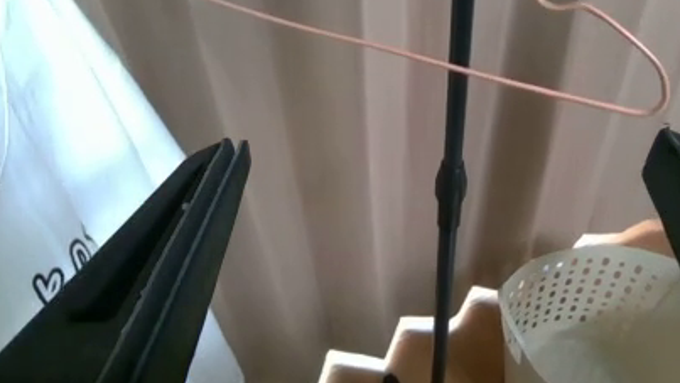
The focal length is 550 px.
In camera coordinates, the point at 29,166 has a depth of 0.456 metres.
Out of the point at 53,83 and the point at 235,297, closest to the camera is the point at 53,83.
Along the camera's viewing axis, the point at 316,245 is 1.031 metres out.
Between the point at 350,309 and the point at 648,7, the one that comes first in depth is the point at 648,7.
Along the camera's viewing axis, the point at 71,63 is 0.509 metres out.
